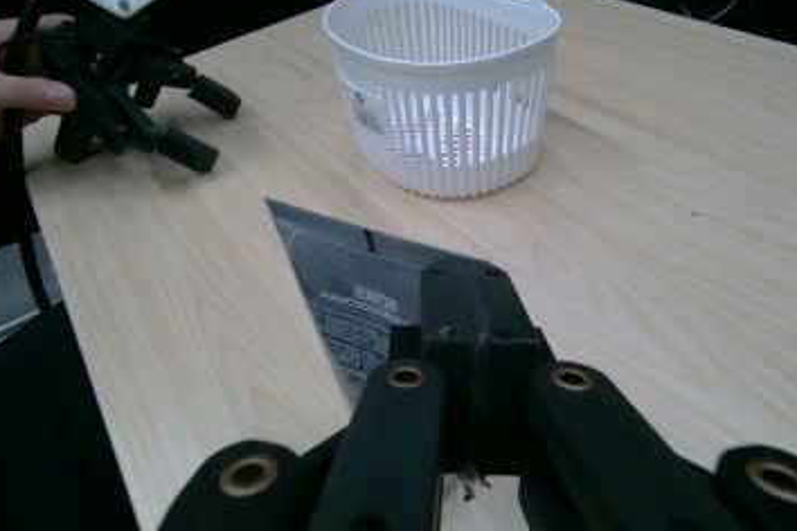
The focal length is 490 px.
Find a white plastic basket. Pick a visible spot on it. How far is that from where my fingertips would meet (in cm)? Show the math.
Where the fingertips would meet: at (449, 289), depth ≈ 11.2 cm
White plastic basket: at (410, 93), depth ≈ 27.9 cm
Forward = object depth - fingertip depth = 27.9 - 11.2 = 16.7 cm
Right of the fingertips ≈ -0.9 cm
Down from the fingertips ≈ -10.2 cm
Total distance = √(forward² + right² + down²) = √(16.7² + (-0.9)² + (-10.2)²) = 19.6 cm
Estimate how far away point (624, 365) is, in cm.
24.0
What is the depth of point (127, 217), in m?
0.36
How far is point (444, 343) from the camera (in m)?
0.08
